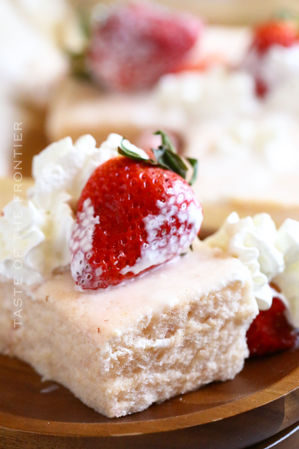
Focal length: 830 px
Input: nearer the camera? the whipped cream swirl at (208, 93) or the strawberry leaf at (163, 157)
Output: strawberry leaf
Input: I'd like the distance from the camera to the fresh strawberry at (131, 220). I need it in cm. A rough figure will do. Just the number.
Output: 19
Input: From the image, estimate how long the fresh strawberry at (131, 220) really is. I need it in cm. A rough figure will do. Just the number.
Output: 4
Input: Sanity check: how long is the whipped cream swirl at (208, 93) really (cm)? A rough figure will do. Just the number.
Output: 4
Input: Could you tell me whether the fresh strawberry at (131, 220) would fit into a gap 1 cm wide? Write 1 for yes and 0 for no.
Output: 0
